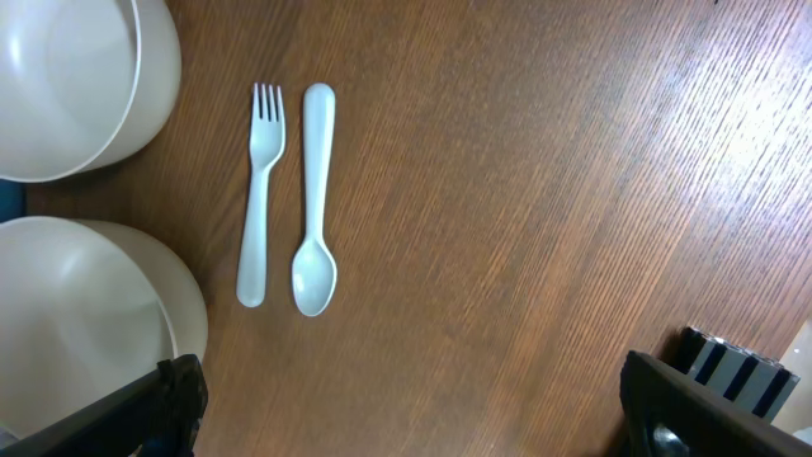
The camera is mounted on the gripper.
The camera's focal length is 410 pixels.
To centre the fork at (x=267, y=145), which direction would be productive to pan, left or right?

left

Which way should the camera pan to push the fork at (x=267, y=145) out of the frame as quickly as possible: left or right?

right

